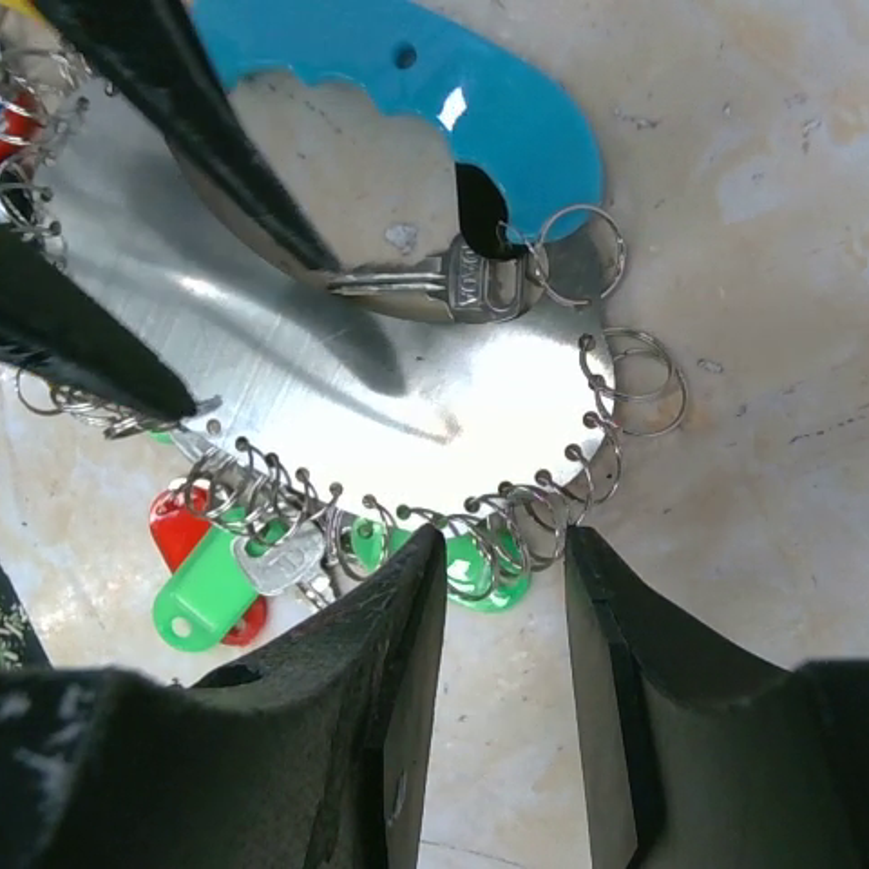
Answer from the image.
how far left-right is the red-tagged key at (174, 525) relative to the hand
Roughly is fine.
10 cm left
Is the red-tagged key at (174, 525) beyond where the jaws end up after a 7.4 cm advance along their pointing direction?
No
